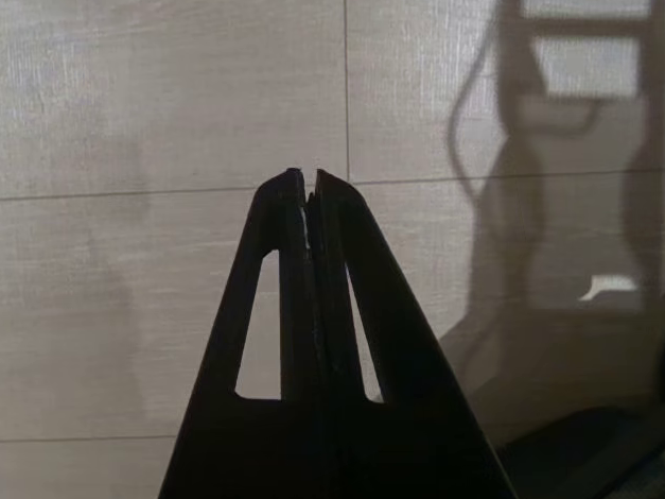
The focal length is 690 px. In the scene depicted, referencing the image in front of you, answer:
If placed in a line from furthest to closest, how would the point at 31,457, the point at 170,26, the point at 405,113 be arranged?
the point at 31,457 → the point at 405,113 → the point at 170,26

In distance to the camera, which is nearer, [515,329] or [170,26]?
[170,26]

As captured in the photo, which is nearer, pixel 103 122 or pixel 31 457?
pixel 103 122

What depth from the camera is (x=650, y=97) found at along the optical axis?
513 millimetres

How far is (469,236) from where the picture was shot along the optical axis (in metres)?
0.527

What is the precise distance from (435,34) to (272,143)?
5.35 inches

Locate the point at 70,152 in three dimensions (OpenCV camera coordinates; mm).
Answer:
(-190, -71, 478)

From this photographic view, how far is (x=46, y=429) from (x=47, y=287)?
0.394 ft

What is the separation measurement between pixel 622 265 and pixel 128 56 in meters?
0.394

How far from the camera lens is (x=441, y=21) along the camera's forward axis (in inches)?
19.02

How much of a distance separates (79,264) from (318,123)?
0.679ft

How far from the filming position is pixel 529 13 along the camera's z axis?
0.488m

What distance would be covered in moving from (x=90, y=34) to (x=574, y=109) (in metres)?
0.346

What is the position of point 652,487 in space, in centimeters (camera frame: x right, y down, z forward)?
(14.9, 11.2, 34.9)

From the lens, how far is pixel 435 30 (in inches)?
19.06

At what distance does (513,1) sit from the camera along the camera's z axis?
0.484m

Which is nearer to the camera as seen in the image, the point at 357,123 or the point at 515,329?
the point at 357,123

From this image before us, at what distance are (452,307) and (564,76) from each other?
0.603 feet

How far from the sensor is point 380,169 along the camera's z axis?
506 millimetres

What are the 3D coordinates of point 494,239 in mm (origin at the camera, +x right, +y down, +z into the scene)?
(118, -8, 529)

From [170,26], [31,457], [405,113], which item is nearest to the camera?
[170,26]

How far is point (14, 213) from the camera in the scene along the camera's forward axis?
0.486 metres

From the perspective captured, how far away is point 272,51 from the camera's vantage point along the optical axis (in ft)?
1.561
